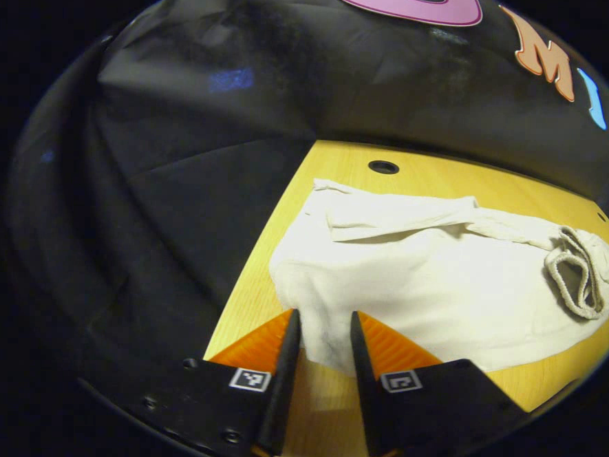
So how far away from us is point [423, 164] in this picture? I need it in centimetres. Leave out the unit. 36.5
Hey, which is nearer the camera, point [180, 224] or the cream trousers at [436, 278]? cream trousers at [436, 278]
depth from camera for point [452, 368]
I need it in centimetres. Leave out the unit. 5.8
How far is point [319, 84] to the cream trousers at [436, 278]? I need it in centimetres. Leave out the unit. 41.1
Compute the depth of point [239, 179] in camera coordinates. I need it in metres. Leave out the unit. 0.442
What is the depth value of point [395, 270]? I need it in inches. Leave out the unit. 6.6
